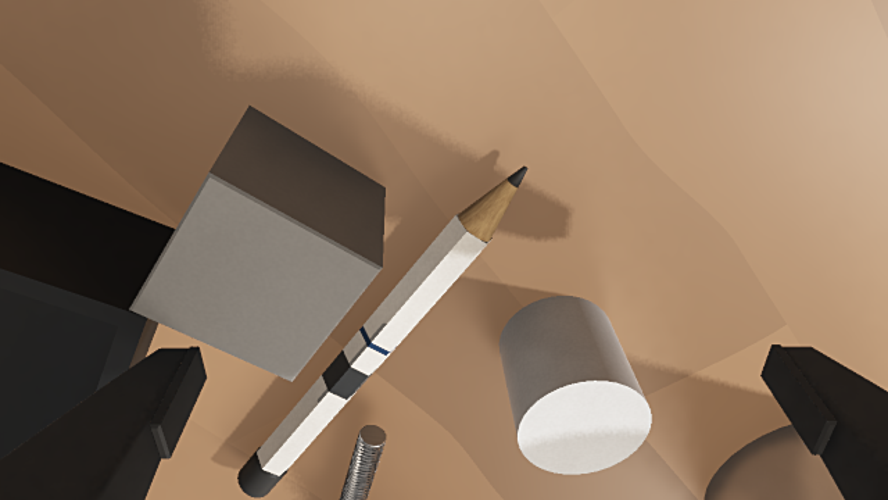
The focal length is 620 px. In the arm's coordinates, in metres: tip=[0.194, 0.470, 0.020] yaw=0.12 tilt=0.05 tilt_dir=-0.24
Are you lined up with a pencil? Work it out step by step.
Pencil: pixel (379, 335)
Where the gripper would land: (469, 263)
Offset right in the picture ≈ -0.022 m
Offset up in the picture ≈ -0.013 m
Picture right, in the arm's axes = (cos(yaw), sin(yaw)) = (cos(0.12), sin(0.12)) = (0.993, 0.120)
Picture up, in the arm's axes = (-sin(yaw), cos(yaw)) = (-0.120, 0.993)
Move = offset right * picture right + offset up * picture up = -0.022 * (0.993, 0.120) + (-0.013) * (-0.120, 0.993) = (-0.020, -0.016) m
New position = tip + move = (0.194, 0.470) + (-0.020, -0.016) = (0.174, 0.454) m
Distance to move = sqrt((-0.020)^2 + (-0.016)^2) = 0.026 m
Lined up (within 0.02 m)? 0.026 >= 0.02, so no
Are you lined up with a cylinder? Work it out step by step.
Cylinder: pixel (570, 386)
Where the gripper would land: (469, 263)
Offset right in the picture ≈ 0.020 m
Offset up in the picture ≈ -0.011 m
Picture right, in the arm's axes = (cos(yaw), sin(yaw)) = (cos(0.12), sin(0.12)) = (0.993, 0.120)
Picture up, in the arm's axes = (-sin(yaw), cos(yaw)) = (-0.120, 0.993)
Move = offset right * picture right + offset up * picture up = 0.020 * (0.993, 0.120) + (-0.011) * (-0.120, 0.993) = (0.021, -0.009) m
New position = tip + move = (0.194, 0.470) + (0.021, -0.009) = (0.215, 0.461) m
Distance to move = sqrt(0.021^2 + (-0.009)^2) = 0.023 m
Lined up (within 0.02 m)? 0.023 >= 0.02, so no
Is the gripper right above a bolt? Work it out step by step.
Bolt: pixel (364, 463)
Where the gripper would land: (469, 263)
Offset right in the picture ≈ -0.028 m
Offset up in the picture ≈ -0.059 m
Picture right, in the arm's axes = (cos(yaw), sin(yaw)) = (cos(0.12), sin(0.12)) = (0.993, 0.120)
Picture up, in the arm's axes = (-sin(yaw), cos(yaw)) = (-0.120, 0.993)
Move = offset right * picture right + offset up * picture up = -0.028 * (0.993, 0.120) + (-0.059) * (-0.120, 0.993) = (-0.021, -0.062) m
New position = tip + move = (0.194, 0.470) + (-0.021, -0.062) = (0.173, 0.408) m
Distance to move = sqrt((-0.021)^2 + (-0.062)^2) = 0.065 m
Lined up (within 0.02 m)? 0.065 >= 0.02, so no
